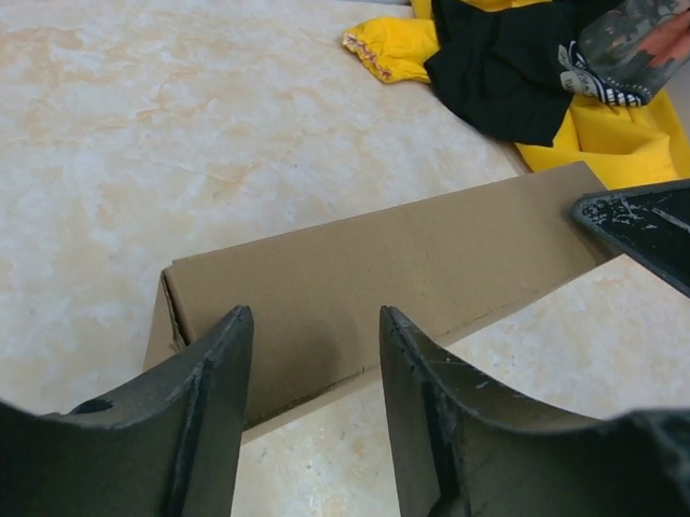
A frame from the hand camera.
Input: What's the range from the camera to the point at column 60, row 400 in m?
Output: ~0.277 m
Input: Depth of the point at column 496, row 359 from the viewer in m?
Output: ~0.433 m
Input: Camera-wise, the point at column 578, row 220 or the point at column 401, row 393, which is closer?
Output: the point at column 401, row 393
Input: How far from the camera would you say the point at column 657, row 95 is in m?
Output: ~0.666 m
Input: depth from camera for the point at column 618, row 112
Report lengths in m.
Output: ~0.614 m
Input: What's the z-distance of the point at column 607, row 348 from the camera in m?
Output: ~0.501 m
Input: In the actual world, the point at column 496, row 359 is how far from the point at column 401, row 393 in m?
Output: ~0.348 m
